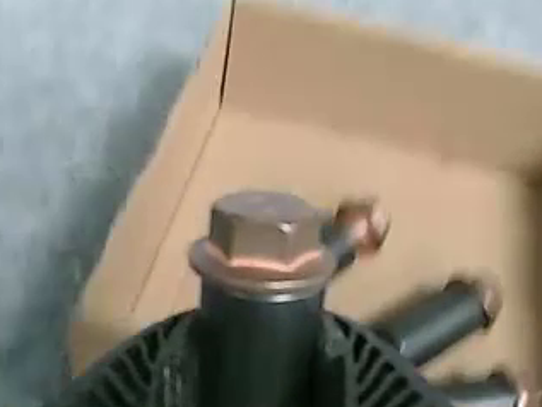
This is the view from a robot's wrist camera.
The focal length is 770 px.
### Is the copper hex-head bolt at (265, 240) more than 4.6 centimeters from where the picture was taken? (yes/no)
Yes.

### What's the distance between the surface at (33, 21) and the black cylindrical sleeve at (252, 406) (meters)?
0.265 meters.

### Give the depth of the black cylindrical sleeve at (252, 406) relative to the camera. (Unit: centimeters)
11.3 centimeters.

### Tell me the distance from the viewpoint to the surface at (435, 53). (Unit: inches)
10.8 inches.

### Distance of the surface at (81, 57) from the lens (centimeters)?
32.1 centimeters.

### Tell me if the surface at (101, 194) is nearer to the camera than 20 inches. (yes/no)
Yes.

